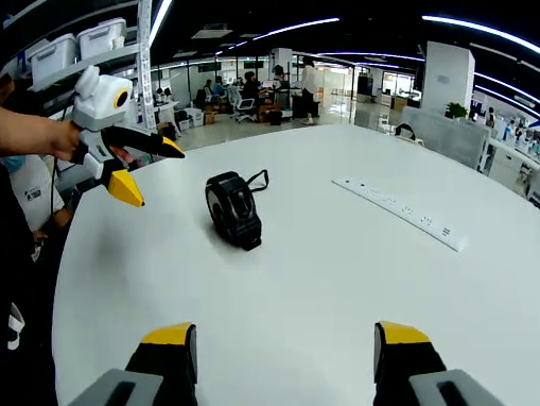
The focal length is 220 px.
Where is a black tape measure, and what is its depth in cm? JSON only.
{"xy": [230, 199], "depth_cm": 27.1}
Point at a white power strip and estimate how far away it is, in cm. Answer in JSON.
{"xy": [373, 196], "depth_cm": 41.9}
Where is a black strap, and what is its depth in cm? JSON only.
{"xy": [265, 172], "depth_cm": 44.3}
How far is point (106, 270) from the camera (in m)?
0.246
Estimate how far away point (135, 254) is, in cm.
27.9
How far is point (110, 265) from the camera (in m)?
0.256
